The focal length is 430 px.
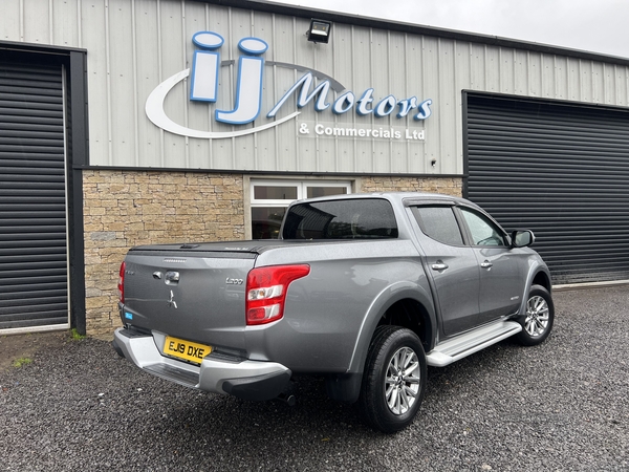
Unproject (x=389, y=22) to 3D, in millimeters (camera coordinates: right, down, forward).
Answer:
(1323, -3765, 7629)

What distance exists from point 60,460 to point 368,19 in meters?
7.46

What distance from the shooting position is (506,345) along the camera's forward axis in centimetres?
512

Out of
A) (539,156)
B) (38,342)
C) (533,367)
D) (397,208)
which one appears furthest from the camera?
(539,156)

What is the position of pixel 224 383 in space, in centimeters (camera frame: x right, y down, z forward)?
(-51, 84, 246)

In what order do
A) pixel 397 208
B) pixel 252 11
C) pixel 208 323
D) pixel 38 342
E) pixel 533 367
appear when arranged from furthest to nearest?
pixel 252 11
pixel 38 342
pixel 533 367
pixel 397 208
pixel 208 323

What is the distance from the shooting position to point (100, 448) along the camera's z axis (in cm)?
302

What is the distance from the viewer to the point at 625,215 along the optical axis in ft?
33.3

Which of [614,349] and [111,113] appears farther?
[111,113]

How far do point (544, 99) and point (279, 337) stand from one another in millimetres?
8988

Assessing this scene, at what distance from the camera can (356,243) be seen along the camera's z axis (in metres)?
3.02

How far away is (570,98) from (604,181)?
2170 millimetres

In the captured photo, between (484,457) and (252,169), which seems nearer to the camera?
(484,457)

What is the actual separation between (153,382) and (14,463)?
4.91ft

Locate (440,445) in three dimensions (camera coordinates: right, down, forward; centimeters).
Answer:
(86, 142, 295)

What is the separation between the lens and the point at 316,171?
23.8ft

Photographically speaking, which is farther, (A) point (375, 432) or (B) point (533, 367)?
(B) point (533, 367)

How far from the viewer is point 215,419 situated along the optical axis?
341 cm

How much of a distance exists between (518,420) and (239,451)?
2.08 m

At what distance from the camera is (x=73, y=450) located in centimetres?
301

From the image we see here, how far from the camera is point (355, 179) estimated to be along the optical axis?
297 inches

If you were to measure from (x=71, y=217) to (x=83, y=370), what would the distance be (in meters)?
2.56

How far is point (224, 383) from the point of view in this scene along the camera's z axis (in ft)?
8.05
